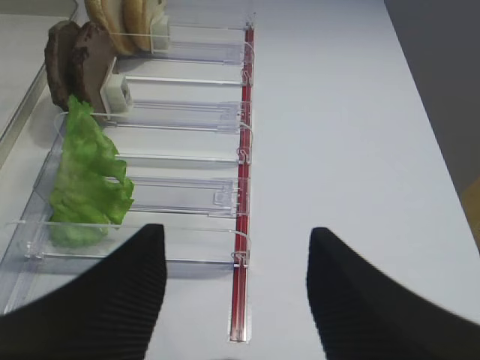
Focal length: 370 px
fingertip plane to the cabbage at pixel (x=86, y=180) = 15 centimeters
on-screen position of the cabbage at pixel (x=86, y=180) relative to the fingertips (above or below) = above
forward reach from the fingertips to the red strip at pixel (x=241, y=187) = 21 centimeters
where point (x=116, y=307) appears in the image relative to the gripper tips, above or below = below
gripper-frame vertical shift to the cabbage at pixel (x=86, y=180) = 4 centimeters down
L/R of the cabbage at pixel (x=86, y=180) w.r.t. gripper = left
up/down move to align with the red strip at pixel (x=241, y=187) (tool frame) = 8 centimeters down
